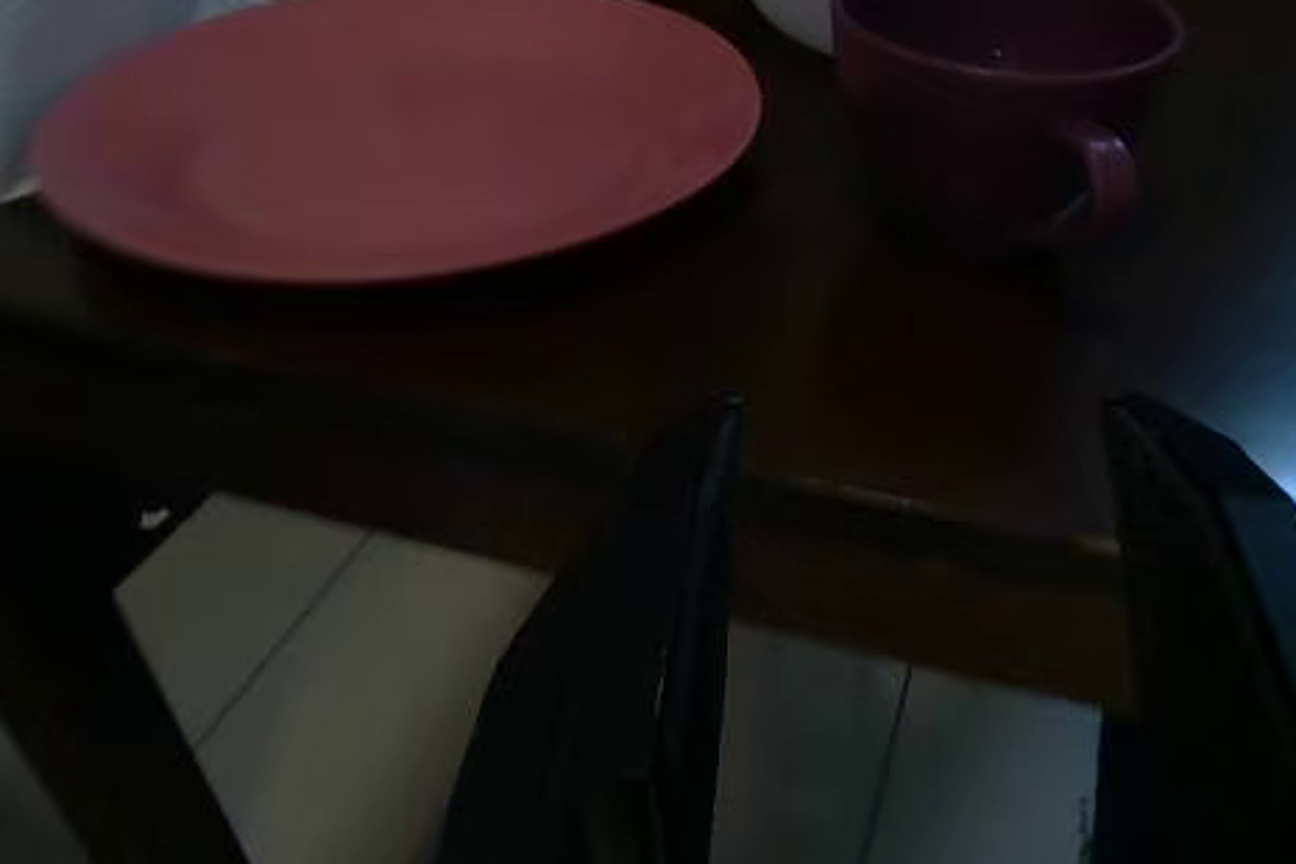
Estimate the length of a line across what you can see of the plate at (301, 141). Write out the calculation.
True size ≈ 20.2 cm
Endpoints: (38, 171), (755, 91)
Size in pixels = √((755 − 38)² + (171 − 91)²) = 721 px
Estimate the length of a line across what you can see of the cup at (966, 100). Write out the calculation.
True size ≈ 7.8 cm
Endpoints: (851, 100), (1144, 100)
Size in pixels = 1144 − 851 = 293 px
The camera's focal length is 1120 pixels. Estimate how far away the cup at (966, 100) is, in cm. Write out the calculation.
Distance from the camera = focal length × true size / size in pixels = 1120 × 7.8 / 293 = 29.8 cm
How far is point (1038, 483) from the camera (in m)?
0.25
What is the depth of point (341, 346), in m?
0.28
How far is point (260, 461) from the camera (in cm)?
28.6
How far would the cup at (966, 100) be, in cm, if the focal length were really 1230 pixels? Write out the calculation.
Distance from the camera = focal length × true size / size in pixels = 1230 × 7.8 / 293 = 32.7 cm
